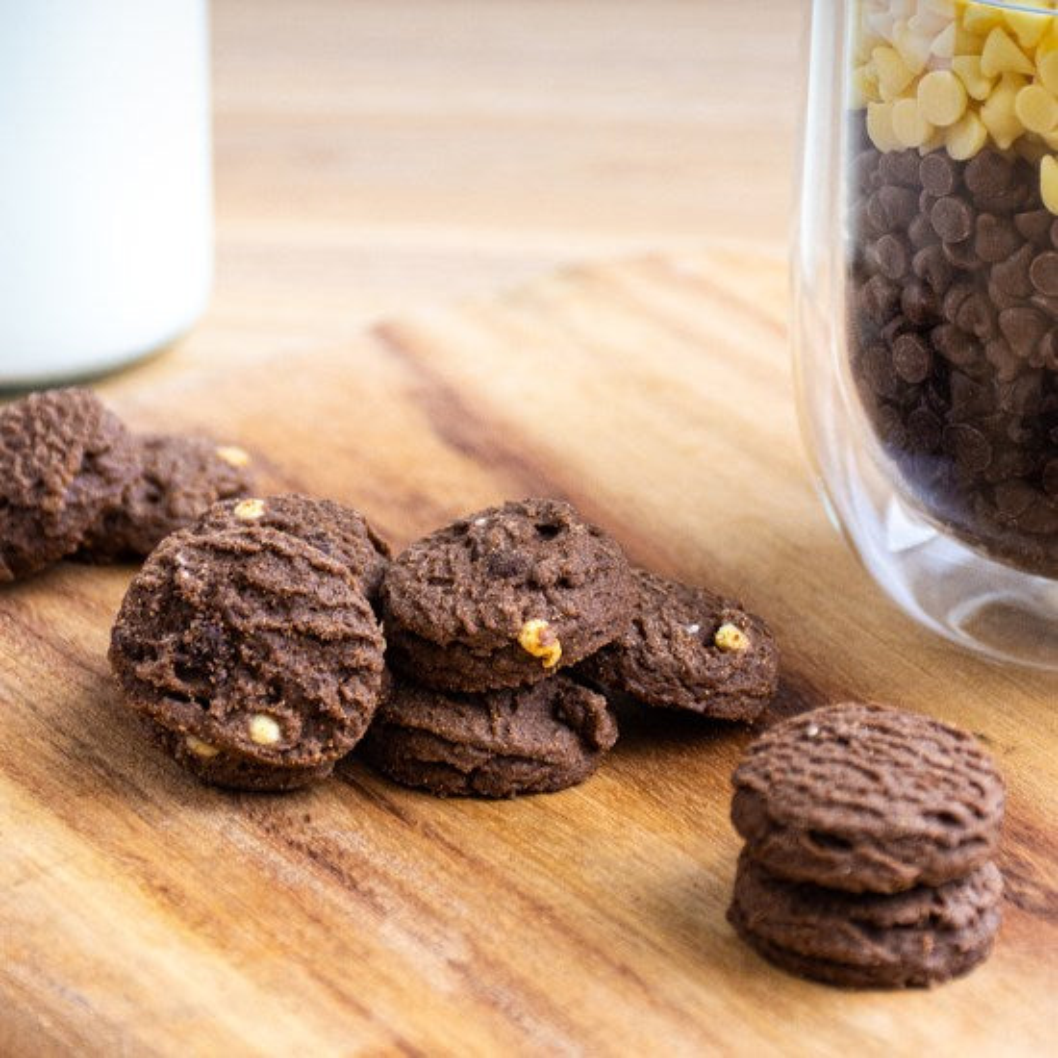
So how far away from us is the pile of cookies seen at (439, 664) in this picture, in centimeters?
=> It's about 42.5 centimeters away.
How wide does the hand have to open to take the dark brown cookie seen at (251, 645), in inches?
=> Probably around 1.6 inches.
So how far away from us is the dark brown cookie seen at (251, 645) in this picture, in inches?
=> Approximately 16.6 inches.
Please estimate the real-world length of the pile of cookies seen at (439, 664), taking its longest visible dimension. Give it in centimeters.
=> Around 9.9 centimeters, longest side.
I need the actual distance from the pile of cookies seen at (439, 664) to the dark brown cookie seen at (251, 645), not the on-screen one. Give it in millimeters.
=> Around 28 millimeters, point to point.
